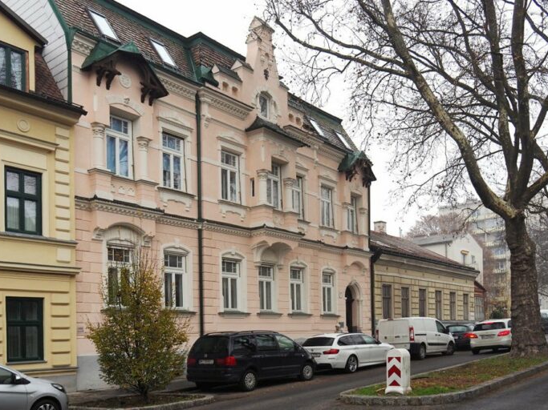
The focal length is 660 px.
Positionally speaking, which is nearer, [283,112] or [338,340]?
[338,340]

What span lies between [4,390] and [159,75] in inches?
482

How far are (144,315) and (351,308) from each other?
1859cm

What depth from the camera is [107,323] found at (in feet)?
49.2

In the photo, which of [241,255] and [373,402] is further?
[241,255]

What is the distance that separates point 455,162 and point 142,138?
38.6 feet

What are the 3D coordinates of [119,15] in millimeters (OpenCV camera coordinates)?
(-5347, -6552, 22678)

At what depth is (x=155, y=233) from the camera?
67.7ft

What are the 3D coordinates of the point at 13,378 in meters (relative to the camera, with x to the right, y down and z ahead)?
(-4.94, 3.29, 12.43)

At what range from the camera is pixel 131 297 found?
14947mm

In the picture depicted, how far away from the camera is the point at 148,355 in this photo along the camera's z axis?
1471 centimetres

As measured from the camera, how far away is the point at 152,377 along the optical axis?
14714 millimetres

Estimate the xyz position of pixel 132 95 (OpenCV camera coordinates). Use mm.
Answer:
(-4413, -3422, 20523)

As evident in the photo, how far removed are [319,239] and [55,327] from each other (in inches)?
558

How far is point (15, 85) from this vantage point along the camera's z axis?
1721cm

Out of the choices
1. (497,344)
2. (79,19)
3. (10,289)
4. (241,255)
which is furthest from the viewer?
(497,344)

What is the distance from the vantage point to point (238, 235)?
24263 mm

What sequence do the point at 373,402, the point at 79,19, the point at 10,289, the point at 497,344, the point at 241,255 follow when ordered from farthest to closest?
1. the point at 497,344
2. the point at 241,255
3. the point at 79,19
4. the point at 10,289
5. the point at 373,402

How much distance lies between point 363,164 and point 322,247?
5457 mm

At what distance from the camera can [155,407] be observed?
1396cm

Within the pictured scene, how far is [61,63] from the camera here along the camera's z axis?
19082 mm

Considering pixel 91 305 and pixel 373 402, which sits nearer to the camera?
pixel 373 402

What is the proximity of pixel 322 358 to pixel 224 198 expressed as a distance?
6734mm
